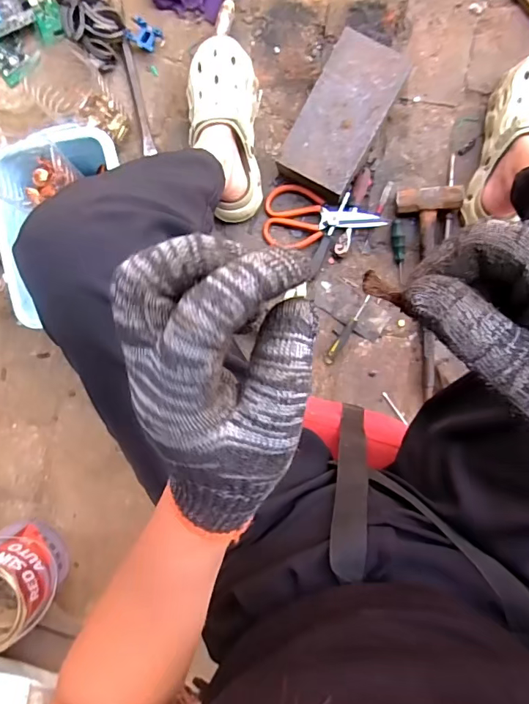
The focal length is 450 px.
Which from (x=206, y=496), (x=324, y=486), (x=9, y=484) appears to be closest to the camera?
(x=206, y=496)

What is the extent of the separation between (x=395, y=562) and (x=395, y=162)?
0.610 m

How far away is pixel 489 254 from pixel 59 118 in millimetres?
733

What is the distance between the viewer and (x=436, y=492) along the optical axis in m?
0.425

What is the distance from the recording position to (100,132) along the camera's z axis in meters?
0.621

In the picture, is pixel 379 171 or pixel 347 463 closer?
pixel 347 463

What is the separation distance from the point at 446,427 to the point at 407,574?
133 millimetres

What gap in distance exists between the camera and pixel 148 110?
2.485 ft

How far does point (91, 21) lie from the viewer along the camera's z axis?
2.308 ft

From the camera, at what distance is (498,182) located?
647 millimetres

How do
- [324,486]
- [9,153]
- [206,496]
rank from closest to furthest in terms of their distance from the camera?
[206,496]
[324,486]
[9,153]

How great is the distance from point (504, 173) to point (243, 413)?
628 millimetres

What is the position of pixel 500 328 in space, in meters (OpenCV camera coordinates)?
(0.102, -0.010, 0.194)

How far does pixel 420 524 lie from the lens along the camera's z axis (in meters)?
0.400

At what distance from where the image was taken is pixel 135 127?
0.760m

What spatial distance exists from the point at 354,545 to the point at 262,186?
59.6 centimetres

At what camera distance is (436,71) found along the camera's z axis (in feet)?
2.303

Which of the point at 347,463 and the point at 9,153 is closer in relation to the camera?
the point at 347,463

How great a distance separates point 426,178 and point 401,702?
707 millimetres

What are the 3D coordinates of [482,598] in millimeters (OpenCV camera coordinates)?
(177, 201, 366)

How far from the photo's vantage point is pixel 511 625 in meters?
0.355

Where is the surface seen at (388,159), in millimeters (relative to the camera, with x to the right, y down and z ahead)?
(201, -313, 729)

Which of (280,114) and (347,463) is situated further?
(280,114)
